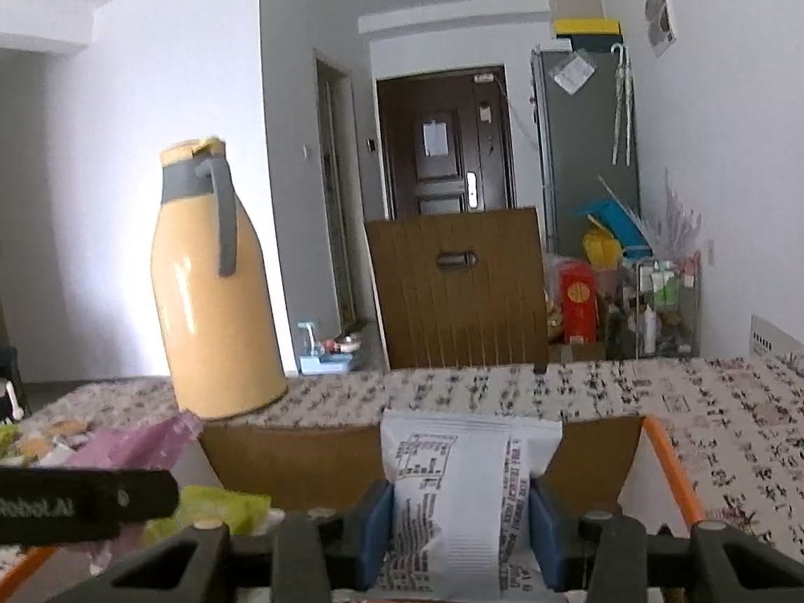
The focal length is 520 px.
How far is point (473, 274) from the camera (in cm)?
115.0
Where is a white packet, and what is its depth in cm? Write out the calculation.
Position in the image: (460, 471)
Opposite edges: (466, 602), (477, 415)
Apparent span = √((477 - 466)² + (602 - 415)²) = 187 px
Real span ≈ 4.7 cm
Depth = focal length × real span / apparent span = 520 × 4.7 / 187 = 13.1 cm
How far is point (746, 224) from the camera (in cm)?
135.2
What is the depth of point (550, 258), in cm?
204.5
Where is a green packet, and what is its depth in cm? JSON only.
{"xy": [243, 510], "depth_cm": 25.0}
